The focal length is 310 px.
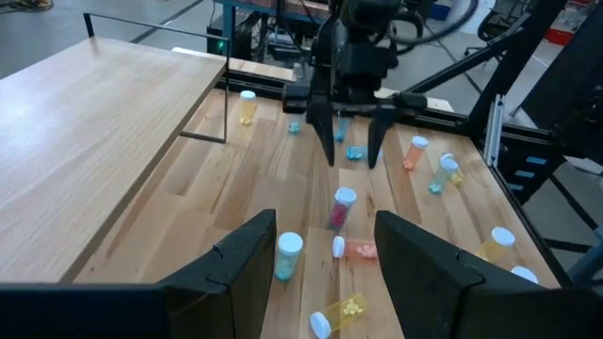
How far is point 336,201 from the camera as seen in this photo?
0.397 m

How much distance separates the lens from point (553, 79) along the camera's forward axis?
8.804ft

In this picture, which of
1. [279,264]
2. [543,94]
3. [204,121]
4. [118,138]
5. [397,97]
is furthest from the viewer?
[543,94]

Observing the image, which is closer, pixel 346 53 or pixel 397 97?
pixel 346 53

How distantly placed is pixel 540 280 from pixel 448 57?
397.9 centimetres

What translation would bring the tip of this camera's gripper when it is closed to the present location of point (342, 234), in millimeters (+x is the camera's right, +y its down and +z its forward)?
(44, 69, 316)

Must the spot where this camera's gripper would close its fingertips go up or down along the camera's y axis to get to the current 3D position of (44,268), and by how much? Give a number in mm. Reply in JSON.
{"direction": "down", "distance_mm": 39}

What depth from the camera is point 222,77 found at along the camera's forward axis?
2.272ft

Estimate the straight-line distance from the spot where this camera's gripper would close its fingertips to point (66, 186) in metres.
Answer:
0.224

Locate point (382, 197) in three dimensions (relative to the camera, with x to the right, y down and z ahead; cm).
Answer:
(12.8, 4.1, 49.8)

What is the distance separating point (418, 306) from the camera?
0.077m

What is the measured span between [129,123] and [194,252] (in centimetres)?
16.5

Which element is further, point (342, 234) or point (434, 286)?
point (342, 234)

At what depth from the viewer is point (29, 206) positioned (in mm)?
210

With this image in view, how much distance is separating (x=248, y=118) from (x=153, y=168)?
1.111 ft

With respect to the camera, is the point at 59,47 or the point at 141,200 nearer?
the point at 141,200

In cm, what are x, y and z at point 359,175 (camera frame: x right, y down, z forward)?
(9.7, 0.6, 53.1)

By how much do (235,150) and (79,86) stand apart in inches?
9.39

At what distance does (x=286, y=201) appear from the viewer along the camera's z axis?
45.5 cm

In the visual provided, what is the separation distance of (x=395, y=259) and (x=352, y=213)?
37.6 cm

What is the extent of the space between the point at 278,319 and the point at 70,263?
208 mm

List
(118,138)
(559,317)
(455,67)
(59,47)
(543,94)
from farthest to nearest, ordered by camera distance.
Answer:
1. (543,94)
2. (59,47)
3. (455,67)
4. (118,138)
5. (559,317)

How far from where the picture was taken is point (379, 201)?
1.604 ft

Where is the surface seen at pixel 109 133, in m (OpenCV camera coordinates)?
(-0.181, -0.036, 0.282)

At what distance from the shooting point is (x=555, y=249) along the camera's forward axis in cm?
168.3

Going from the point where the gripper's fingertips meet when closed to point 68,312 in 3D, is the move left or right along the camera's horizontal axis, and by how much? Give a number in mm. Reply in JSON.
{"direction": "left", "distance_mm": 37}

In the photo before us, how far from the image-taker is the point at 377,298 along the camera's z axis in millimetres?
361
